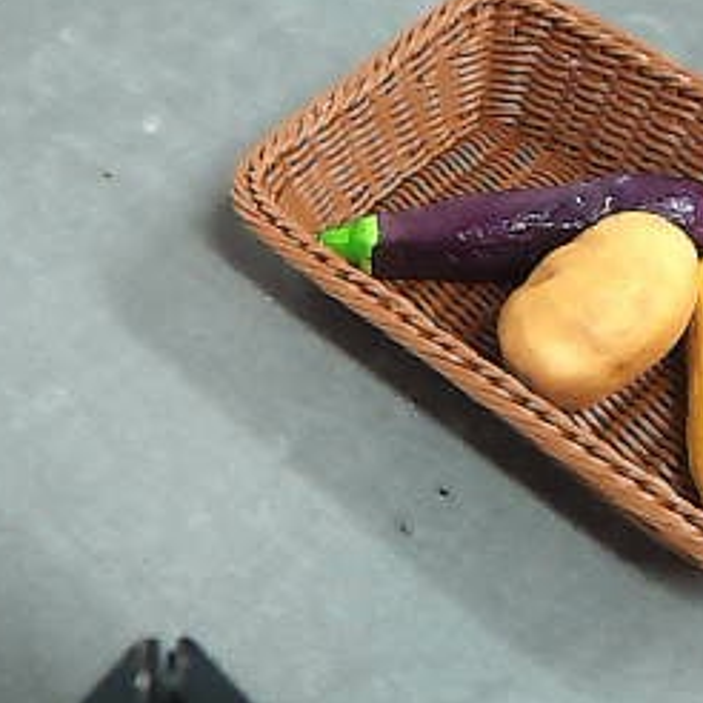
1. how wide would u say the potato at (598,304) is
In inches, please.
2.3 in.
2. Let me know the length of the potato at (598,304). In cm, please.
8.6 cm.
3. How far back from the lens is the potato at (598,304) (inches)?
19.8 in.
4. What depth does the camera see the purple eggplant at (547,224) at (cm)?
55.0 cm.
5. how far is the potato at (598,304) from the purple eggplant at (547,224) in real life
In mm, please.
61 mm.
